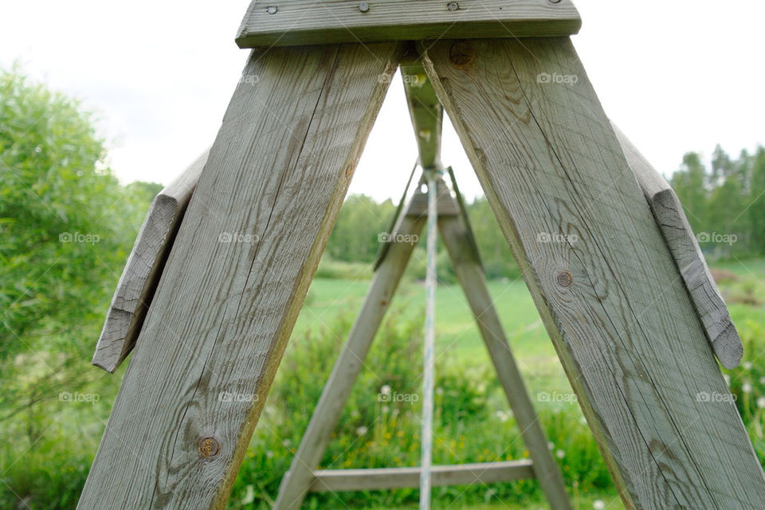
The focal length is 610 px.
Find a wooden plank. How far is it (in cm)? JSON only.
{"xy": [685, 256], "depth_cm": 51.8}
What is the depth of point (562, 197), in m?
0.527
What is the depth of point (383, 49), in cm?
54.2
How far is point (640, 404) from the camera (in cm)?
51.0
